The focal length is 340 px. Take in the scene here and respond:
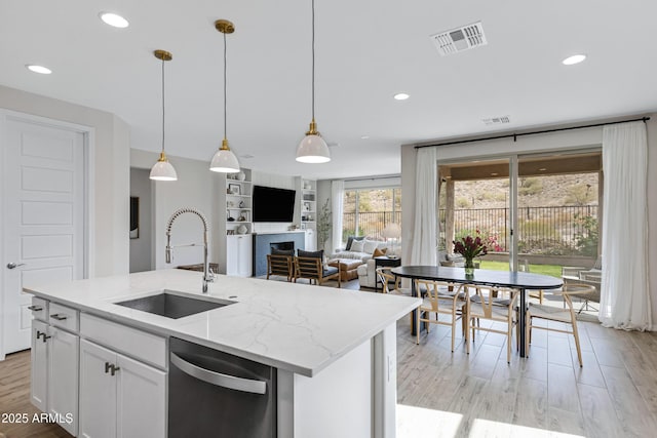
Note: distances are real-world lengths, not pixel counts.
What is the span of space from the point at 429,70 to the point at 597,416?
9.39 feet

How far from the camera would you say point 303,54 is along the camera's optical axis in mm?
2629

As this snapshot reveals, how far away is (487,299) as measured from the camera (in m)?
3.81

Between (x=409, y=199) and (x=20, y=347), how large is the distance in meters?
5.28

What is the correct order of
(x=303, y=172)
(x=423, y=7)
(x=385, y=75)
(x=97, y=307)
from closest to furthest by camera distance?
(x=97, y=307) < (x=423, y=7) < (x=385, y=75) < (x=303, y=172)

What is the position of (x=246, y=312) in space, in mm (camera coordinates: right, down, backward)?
(-395, 453, -1631)

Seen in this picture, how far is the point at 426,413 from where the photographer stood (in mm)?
2348

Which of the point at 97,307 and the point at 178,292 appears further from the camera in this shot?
the point at 178,292

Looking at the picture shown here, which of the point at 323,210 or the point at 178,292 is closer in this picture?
the point at 178,292

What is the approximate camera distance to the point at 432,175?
5.40 m

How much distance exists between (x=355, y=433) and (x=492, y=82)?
3.14m

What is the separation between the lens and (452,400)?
252 cm

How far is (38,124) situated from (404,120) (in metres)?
4.09

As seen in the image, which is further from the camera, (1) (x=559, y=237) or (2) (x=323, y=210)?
(2) (x=323, y=210)

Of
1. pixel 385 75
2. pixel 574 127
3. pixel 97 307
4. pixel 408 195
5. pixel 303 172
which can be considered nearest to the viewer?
pixel 97 307

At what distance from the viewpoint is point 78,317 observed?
1830 millimetres

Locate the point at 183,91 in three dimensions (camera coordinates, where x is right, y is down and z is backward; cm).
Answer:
(-146, -128, -338)

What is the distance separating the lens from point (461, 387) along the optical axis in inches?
107

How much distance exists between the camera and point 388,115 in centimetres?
412

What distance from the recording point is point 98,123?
390 centimetres

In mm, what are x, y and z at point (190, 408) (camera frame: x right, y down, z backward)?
(-537, 739, -1311)

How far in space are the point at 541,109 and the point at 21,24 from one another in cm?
480

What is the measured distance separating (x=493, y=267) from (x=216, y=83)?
4.59 metres
